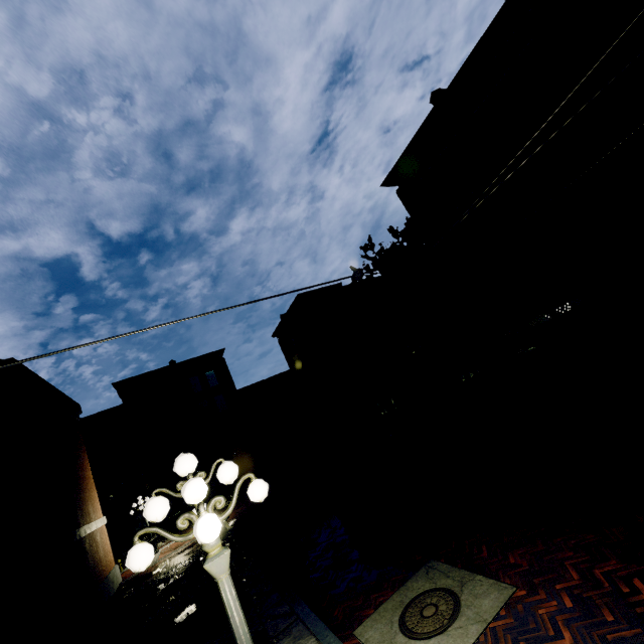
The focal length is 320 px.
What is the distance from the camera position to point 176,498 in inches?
1232

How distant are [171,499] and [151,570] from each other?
51.5ft

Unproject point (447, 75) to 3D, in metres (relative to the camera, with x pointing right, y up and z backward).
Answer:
(29.76, 58.45, -76.50)

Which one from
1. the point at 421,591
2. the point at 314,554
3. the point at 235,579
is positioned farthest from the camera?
the point at 235,579

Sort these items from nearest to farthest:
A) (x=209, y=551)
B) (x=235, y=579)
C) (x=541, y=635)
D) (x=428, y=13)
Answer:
(x=209, y=551)
(x=541, y=635)
(x=235, y=579)
(x=428, y=13)

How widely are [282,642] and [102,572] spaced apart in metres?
15.1

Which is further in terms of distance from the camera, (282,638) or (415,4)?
(415,4)

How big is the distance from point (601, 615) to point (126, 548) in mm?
38829

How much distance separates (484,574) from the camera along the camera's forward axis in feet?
18.0

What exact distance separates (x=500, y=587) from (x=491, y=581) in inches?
8.7

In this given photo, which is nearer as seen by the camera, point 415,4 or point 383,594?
point 383,594

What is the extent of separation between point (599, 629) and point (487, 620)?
53.4 inches

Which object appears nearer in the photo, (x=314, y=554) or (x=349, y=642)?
(x=349, y=642)

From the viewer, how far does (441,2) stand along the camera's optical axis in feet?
228

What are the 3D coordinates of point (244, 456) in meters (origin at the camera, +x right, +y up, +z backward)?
(-8.46, -14.58, -34.94)

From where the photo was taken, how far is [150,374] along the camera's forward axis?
3450cm

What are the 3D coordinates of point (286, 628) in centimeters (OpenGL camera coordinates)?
(-71, -608, -639)

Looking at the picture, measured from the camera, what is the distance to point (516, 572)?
205 inches

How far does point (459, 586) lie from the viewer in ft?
17.9

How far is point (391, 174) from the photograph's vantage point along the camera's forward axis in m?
20.8

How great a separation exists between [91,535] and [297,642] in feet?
50.6

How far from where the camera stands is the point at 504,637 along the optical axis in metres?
4.22

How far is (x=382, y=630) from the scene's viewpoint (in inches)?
209
